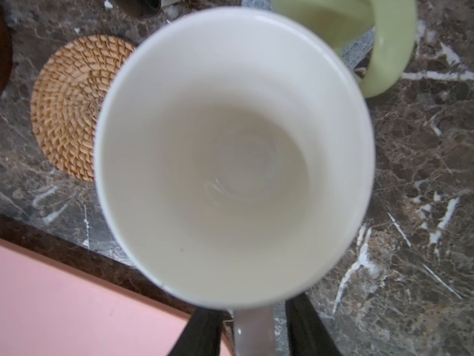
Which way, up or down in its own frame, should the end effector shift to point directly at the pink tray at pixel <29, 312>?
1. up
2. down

2

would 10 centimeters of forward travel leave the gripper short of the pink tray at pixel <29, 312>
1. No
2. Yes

1

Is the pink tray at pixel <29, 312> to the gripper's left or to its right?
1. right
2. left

2

